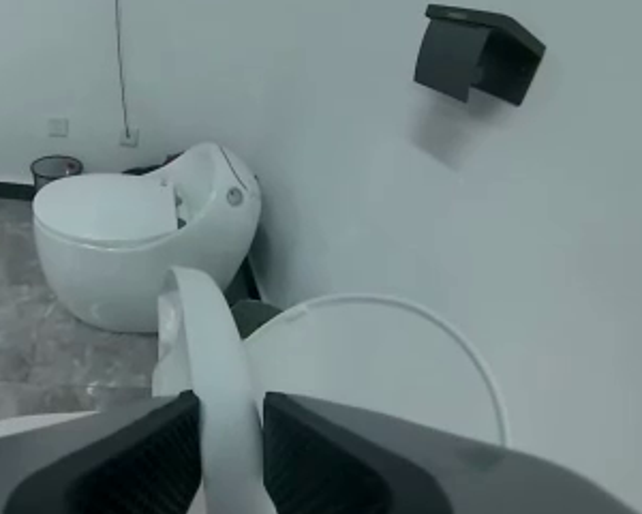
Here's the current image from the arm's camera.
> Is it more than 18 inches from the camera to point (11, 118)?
yes
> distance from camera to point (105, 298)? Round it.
approx. 32 inches
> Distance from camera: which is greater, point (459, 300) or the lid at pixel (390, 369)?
point (459, 300)
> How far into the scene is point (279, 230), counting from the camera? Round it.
approx. 48 inches
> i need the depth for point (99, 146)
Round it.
approx. 50 inches
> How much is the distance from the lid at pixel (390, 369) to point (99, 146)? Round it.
approx. 64 inches
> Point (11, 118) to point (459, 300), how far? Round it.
approx. 72 inches
